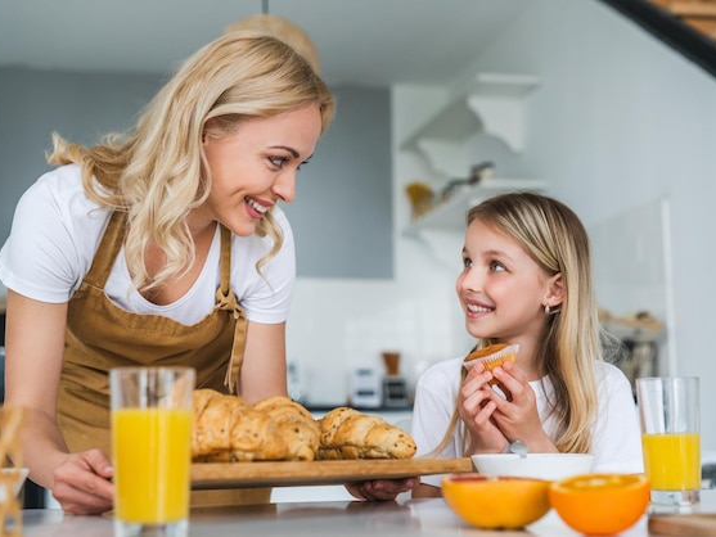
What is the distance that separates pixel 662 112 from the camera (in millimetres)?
3212

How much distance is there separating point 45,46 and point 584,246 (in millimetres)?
3797

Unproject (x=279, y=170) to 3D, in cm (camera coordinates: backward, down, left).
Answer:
(-157, -16, 13)

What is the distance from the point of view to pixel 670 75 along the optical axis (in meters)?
3.18

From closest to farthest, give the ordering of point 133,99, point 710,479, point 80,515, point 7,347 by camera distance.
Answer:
point 80,515, point 7,347, point 710,479, point 133,99

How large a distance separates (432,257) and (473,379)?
3.96 metres

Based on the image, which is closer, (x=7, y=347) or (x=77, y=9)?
(x=7, y=347)

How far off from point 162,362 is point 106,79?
149 inches

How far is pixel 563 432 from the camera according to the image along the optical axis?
5.67 feet

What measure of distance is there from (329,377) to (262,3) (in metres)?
2.01

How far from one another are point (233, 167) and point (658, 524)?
93 centimetres

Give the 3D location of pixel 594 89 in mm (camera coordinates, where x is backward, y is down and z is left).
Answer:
(-3773, -709, -935)

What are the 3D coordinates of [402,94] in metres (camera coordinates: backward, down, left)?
(-5.55, -1.02, -0.26)

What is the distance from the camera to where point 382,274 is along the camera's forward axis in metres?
5.36

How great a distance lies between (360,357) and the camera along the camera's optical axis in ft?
17.2

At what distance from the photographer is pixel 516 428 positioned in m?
1.49

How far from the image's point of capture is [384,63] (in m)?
5.20

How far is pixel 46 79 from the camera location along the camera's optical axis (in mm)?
5166

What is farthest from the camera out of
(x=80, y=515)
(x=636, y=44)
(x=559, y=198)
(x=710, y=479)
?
(x=559, y=198)

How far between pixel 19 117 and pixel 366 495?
441cm

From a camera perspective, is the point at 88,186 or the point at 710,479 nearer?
the point at 88,186

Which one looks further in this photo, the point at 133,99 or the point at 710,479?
the point at 133,99

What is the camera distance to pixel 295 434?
103 cm
